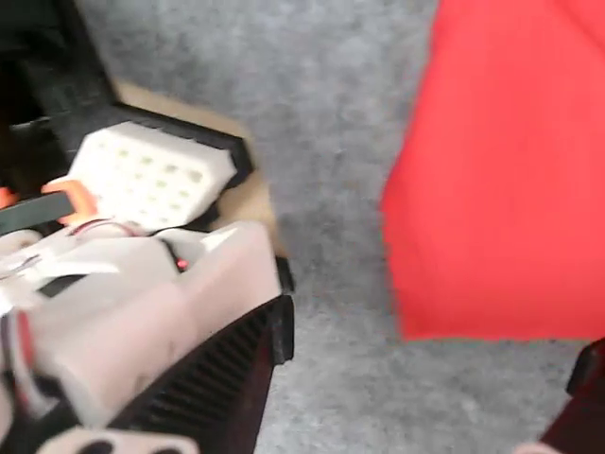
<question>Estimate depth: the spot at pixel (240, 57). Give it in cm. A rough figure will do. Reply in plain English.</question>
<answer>From where the picture was taken, the spot at pixel (240, 57) is about 15 centimeters away.</answer>
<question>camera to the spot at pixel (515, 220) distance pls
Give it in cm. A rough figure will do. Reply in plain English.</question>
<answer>The distance between the lens and the spot at pixel (515, 220) is 14 centimeters.</answer>
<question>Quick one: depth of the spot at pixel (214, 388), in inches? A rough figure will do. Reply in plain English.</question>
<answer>The depth of the spot at pixel (214, 388) is 4 inches.</answer>
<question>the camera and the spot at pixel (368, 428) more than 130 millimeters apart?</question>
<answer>yes</answer>
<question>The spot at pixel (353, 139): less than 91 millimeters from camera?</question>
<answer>no</answer>
